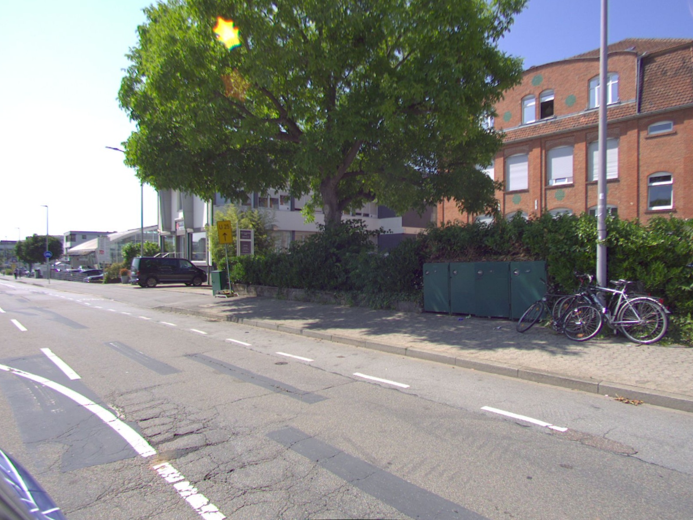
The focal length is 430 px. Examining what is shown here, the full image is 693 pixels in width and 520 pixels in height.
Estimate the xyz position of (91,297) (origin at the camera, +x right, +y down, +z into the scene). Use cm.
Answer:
(-1426, 207, 2457)

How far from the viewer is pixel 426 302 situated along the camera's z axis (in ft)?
35.6

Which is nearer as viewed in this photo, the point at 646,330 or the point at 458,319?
the point at 646,330

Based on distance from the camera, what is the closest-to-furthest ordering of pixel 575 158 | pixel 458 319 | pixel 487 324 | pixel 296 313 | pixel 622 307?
pixel 622 307, pixel 487 324, pixel 458 319, pixel 296 313, pixel 575 158

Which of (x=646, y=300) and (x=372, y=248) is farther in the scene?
(x=372, y=248)

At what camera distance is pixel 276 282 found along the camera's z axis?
51.5 ft

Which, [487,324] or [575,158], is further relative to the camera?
[575,158]

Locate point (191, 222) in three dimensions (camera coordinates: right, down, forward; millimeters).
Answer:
(-12004, -2790, 33827)

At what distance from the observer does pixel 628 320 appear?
23.2ft

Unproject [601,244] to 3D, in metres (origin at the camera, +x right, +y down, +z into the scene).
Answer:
(4.51, -0.27, 7.52)

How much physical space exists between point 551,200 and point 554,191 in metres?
0.59

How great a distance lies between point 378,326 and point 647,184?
22661 mm

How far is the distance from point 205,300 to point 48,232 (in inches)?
2003

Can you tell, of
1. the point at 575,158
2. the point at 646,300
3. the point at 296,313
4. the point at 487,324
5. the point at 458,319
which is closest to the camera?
the point at 646,300

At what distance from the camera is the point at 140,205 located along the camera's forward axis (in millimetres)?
32314

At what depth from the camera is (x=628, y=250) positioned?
7389 mm

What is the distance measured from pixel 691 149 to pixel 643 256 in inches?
833

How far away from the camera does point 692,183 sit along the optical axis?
74.2ft

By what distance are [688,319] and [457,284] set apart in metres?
4.48

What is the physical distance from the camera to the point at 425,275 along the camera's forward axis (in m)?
11.4

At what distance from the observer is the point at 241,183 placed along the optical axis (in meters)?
17.0

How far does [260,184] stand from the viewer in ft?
53.7

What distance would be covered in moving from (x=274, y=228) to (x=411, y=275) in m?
21.6
